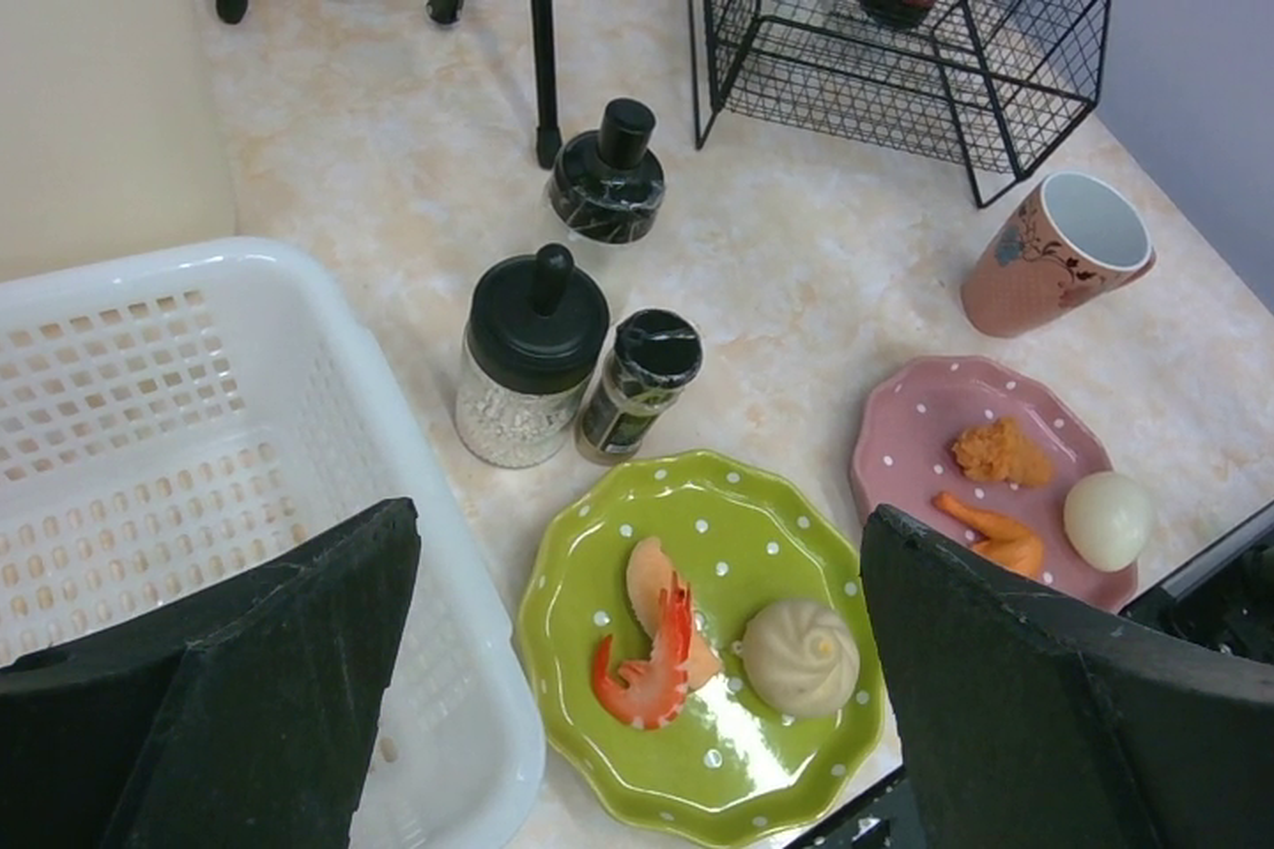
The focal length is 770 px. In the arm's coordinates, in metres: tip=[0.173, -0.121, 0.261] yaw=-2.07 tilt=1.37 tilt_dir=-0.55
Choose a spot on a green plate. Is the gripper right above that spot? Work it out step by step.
Green plate: pixel (721, 779)
Going straight down, the gripper lands at: (509, 708)
Offset right in the image: about 0.103 m
Offset up in the image: about -0.028 m
Image right, in the arm's axes = (cos(yaw), sin(yaw)) = (cos(-2.07), sin(-2.07)) = (-0.479, -0.878)
Image up, in the arm's axes = (-sin(yaw), cos(yaw)) = (0.878, -0.479)
Move = offset right * image right + offset up * image up = 0.103 * (-0.479, -0.878) + (-0.028) * (0.878, -0.479) = (-0.074, -0.077) m
Goal = tip + move = (0.173, -0.121) + (-0.074, -0.077) = (0.099, -0.198) m
Length of the move = sqrt((-0.074)^2 + (-0.077)^2) = 0.107 m
Lined up (within 0.02 m)? 0.107 >= 0.02, so no
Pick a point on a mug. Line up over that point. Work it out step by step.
Mug: pixel (1069, 252)
Going straight down, the gripper lands at: (509, 708)
Offset right in the image: about 0.311 m
Offset up in the image: about 0.263 m
Image right, in the arm's axes = (cos(yaw), sin(yaw)) = (cos(-2.07), sin(-2.07)) = (-0.479, -0.878)
Image up, in the arm's axes = (-sin(yaw), cos(yaw)) = (0.878, -0.479)
Move = offset right * image right + offset up * image up = 0.311 * (-0.479, -0.878) + 0.263 * (0.878, -0.479) = (0.082, -0.399) m
Goal = tip + move = (0.173, -0.121) + (0.082, -0.399) = (0.255, -0.520) m
Length of the move = sqrt(0.082^2 + (-0.399)^2) = 0.407 m
Lined up already (within 0.02 m)? 0.407 >= 0.02, so no
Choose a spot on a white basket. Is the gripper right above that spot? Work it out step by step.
White basket: pixel (142, 416)
Going straight down, the gripper lands at: (509, 708)
Offset right in the image: about -0.181 m
Offset up in the image: about 0.114 m
Image right, in the arm's axes = (cos(yaw), sin(yaw)) = (cos(-2.07), sin(-2.07)) = (-0.479, -0.878)
Image up, in the arm's axes = (-sin(yaw), cos(yaw)) = (0.878, -0.479)
Move = offset right * image right + offset up * image up = -0.181 * (-0.479, -0.878) + 0.114 * (0.878, -0.479) = (0.187, 0.104) m
Goal = tip + move = (0.173, -0.121) + (0.187, 0.104) = (0.360, -0.017) m
Length of the move = sqrt(0.187^2 + 0.104^2) = 0.214 m
Lined up (within 0.02 m)? 0.214 >= 0.02, so no
